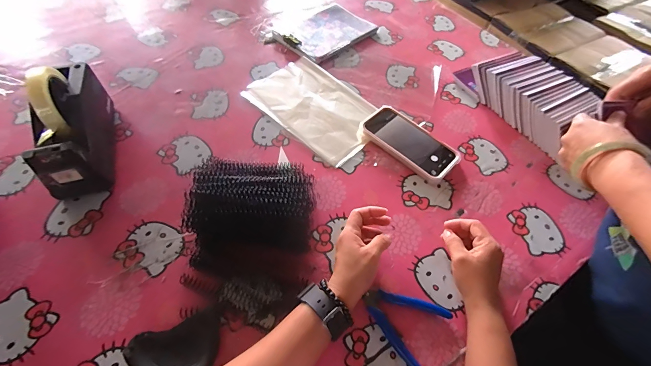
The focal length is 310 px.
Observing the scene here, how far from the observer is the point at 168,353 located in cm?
34.7

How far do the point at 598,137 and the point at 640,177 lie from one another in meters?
0.087

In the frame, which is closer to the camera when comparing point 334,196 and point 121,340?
point 121,340

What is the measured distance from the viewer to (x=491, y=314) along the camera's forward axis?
0.360 meters

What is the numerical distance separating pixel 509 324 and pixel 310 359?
0.859ft

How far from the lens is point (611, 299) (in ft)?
1.370

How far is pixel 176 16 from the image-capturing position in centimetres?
76.6

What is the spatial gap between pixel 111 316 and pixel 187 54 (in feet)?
1.753

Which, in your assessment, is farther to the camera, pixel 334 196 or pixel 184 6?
pixel 184 6

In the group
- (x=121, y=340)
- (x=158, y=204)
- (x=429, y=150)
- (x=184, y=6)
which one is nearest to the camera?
(x=121, y=340)

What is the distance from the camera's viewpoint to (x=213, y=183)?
42.5cm

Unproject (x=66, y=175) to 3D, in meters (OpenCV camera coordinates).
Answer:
(-0.354, -0.010, 0.426)

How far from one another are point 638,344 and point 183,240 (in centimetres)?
66.1

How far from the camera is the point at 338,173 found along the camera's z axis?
52.3 centimetres

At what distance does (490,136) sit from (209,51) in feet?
2.004

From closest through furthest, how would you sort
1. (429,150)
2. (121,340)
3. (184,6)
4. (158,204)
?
(121,340), (158,204), (429,150), (184,6)

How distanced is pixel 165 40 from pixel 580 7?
2078 mm

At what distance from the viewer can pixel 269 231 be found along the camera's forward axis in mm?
416

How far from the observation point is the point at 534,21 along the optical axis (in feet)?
4.878

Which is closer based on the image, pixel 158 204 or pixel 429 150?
pixel 158 204

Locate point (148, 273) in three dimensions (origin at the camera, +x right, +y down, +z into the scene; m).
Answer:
(-0.234, 0.121, 0.412)

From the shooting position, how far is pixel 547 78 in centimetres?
59.6

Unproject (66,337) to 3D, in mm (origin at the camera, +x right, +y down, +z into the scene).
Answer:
(-306, 183, 368)
